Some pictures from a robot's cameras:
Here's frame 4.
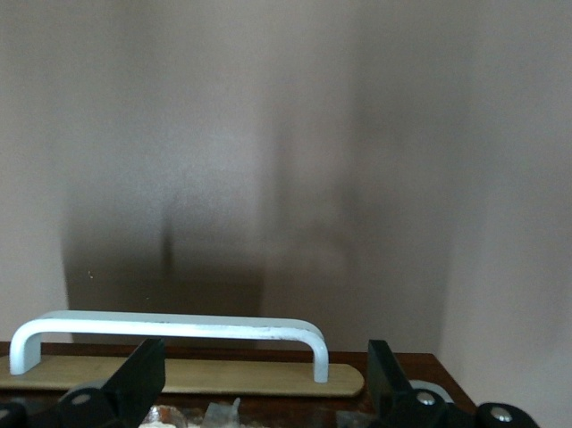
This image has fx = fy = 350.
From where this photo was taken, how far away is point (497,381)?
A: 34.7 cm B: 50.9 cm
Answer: A
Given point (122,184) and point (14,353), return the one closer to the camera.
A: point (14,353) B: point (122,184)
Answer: A
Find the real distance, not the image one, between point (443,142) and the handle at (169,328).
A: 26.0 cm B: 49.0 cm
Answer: A
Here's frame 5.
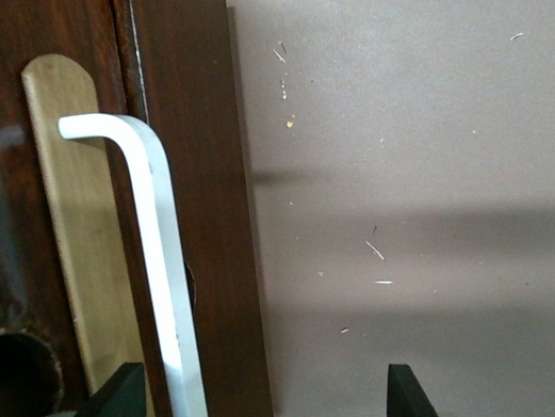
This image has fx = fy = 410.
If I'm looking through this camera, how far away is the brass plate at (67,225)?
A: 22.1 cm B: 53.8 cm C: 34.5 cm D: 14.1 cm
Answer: D
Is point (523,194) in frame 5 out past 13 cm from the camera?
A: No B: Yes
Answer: B
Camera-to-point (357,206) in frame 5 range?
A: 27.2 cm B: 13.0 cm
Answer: A
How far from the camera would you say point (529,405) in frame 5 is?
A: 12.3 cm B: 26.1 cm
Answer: B
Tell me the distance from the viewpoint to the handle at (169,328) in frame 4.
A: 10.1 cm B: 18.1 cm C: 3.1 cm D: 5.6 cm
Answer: B
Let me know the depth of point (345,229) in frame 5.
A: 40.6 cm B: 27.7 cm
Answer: B
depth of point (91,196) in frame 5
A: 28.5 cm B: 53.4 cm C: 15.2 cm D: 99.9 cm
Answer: C
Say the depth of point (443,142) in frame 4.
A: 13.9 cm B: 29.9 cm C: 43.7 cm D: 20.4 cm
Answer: B
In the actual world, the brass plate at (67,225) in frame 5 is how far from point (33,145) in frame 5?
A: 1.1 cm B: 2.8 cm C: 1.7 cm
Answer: B
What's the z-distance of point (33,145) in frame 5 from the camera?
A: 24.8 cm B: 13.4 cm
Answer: B
